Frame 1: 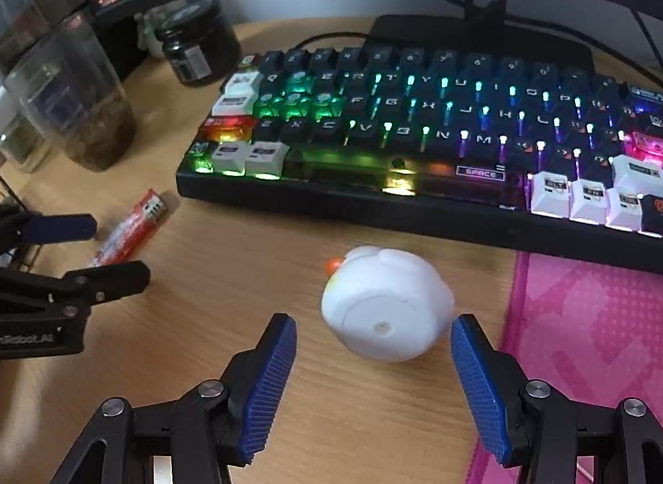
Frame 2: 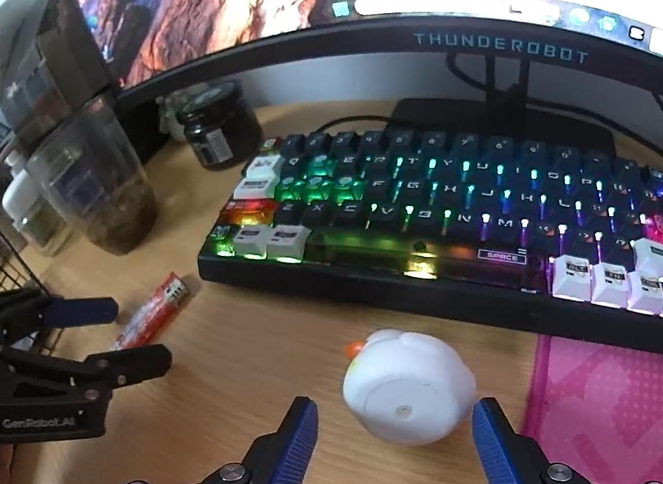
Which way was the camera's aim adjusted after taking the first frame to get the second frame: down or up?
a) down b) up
b
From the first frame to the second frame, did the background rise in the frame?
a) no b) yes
a
